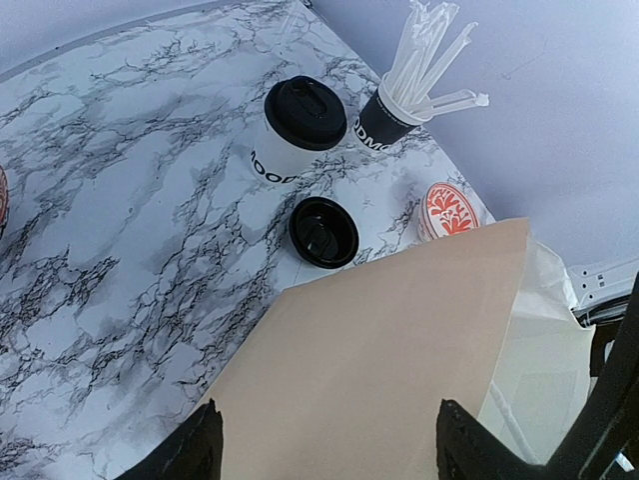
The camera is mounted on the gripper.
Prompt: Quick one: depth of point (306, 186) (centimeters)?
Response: Estimated at 42.8 cm.

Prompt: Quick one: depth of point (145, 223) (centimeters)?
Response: Estimated at 31.9 cm.

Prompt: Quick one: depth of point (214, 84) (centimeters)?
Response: Estimated at 41.6 cm.

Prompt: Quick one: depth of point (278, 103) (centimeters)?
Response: Estimated at 29.9 cm.

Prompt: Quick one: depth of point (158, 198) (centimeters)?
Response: Estimated at 33.3 cm.

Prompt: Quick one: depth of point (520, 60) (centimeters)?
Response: Estimated at 47.3 cm.

